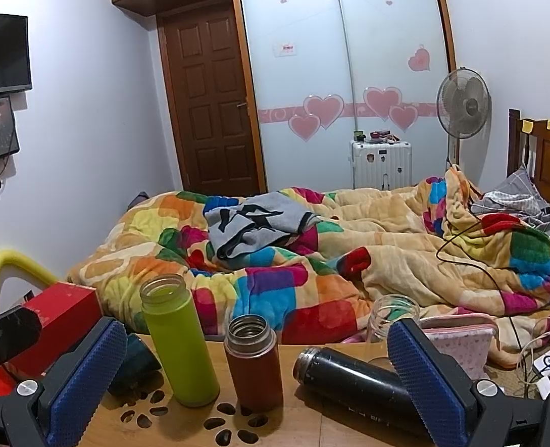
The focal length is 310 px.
the spot at pixel (269, 200) camera distance: 3.6 feet
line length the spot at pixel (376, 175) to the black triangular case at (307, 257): Can't see any black triangular case
the spot at pixel (78, 146) depth estimate: 5.4 feet
